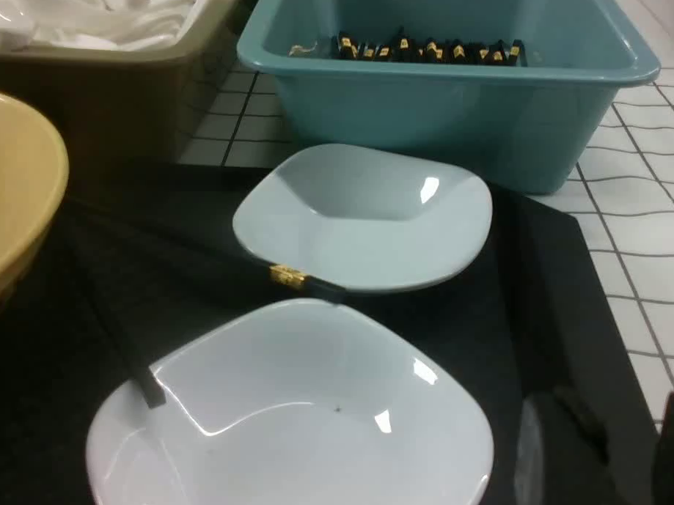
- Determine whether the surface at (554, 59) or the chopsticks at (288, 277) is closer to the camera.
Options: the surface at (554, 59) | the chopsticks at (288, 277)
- the chopsticks at (288, 277)
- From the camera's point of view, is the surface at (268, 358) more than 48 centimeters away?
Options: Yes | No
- No
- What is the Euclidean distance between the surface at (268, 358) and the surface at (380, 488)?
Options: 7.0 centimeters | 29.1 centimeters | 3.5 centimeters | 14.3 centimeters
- 7.0 centimeters
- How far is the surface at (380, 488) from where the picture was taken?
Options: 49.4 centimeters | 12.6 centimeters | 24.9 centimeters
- 24.9 centimeters
